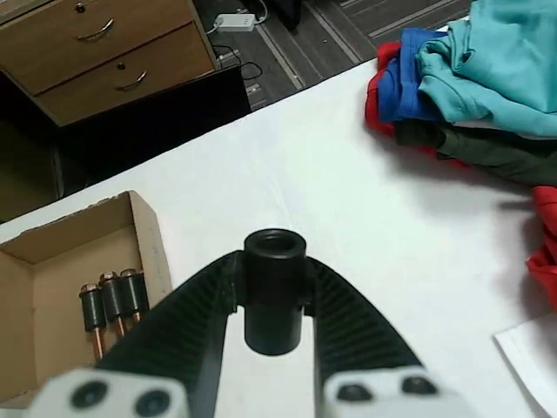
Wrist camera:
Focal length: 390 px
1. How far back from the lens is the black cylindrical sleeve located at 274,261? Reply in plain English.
4.9 in or so.
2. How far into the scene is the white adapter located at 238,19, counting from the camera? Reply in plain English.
The camera is 66.2 in from the white adapter located at 238,19.
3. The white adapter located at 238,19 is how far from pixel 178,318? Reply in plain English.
About 70.8 in apart.
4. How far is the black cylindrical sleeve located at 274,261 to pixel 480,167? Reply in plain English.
They're about 11.8 in apart.
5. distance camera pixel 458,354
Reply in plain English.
12.2 in or so.
